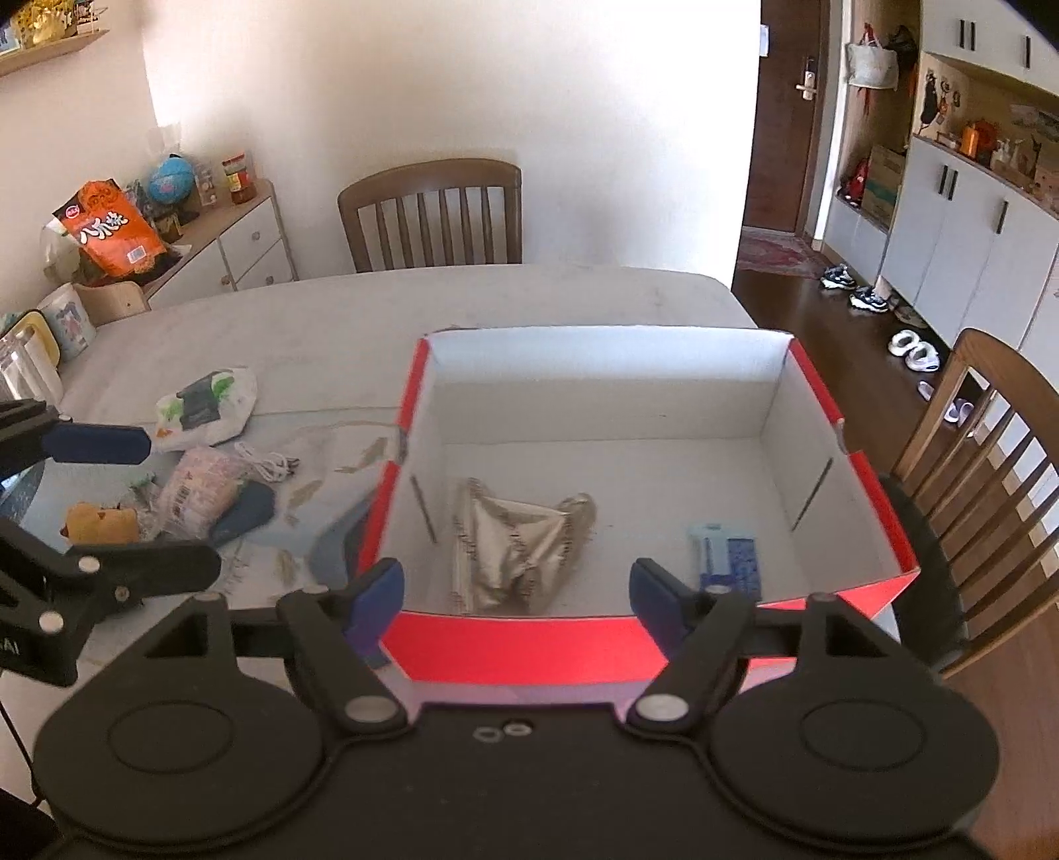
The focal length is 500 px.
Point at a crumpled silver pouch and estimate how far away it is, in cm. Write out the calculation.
Position in the image: (523, 536)
Edge pixels: (455, 543), (577, 560)
Span in the image = sqrt((577 - 455)**2 + (560 - 543)**2) = 123 px
Actual span ~ 7.6 cm
Distance from the camera = focal length * actual span / span in the image = 500 * 7.6 / 123 = 30.9 cm
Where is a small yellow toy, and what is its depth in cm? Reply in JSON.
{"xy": [100, 523], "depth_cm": 28.9}
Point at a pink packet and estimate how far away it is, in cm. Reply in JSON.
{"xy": [199, 487], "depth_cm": 34.5}
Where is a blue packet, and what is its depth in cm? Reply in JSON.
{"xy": [729, 553], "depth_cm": 30.4}
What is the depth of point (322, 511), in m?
0.37
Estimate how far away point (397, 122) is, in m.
0.99
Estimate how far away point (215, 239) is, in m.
0.88
